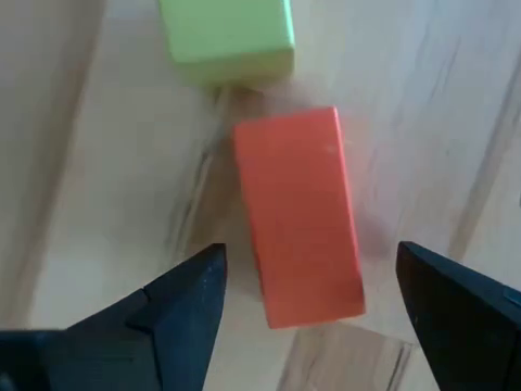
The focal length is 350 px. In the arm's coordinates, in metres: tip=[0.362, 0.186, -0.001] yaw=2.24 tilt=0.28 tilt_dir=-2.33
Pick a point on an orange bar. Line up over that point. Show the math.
Orange bar: at (297, 215)
Spot straight below the gripper: (317, 255)
Error right in the image ≈ -0.006 m
Error up in the image ≈ 0.014 m
Image right, in the arm's axes = (cos(yaw), sin(yaw)) = (cos(2.24), sin(2.24)) = (-0.620, 0.784)
Image up, in the arm's axes = (-sin(yaw), cos(yaw)) = (-0.784, -0.620)
Move = error right · image right + error up · image up = -0.006 · (-0.620, 0.784) + 0.014 · (-0.784, -0.620) = (-0.007, -0.013) m
Target = tip + move = (0.362, 0.186) + (-0.007, -0.013) = (0.355, 0.173) m
Length of the move = √((-0.007)² + (-0.013)²) = 0.015 m
Lined up before moving (within 0.02 m)? 0.015 < 0.02, so yes
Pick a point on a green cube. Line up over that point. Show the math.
Green cube: at (227, 39)
Spot straight below the gripper: (317, 255)
Error right in the image ≈ -0.022 m
Error up in the image ≈ 0.056 m
Image right, in the arm's axes = (cos(yaw), sin(yaw)) = (cos(2.24), sin(2.24)) = (-0.620, 0.784)
Image up, in the arm's axes = (-sin(yaw), cos(yaw)) = (-0.784, -0.620)
Move = error right · image right + error up · image up = -0.022 · (-0.620, 0.784) + 0.056 · (-0.784, -0.620) = (-0.030, -0.052) m
Target = tip + move = (0.362, 0.186) + (-0.030, -0.052) = (0.332, 0.134) m
Length of the move = √((-0.030)² + (-0.052)²) = 0.060 m
Lined up before moving (within 0.02 m)? 0.060 ≥ 0.02, so no
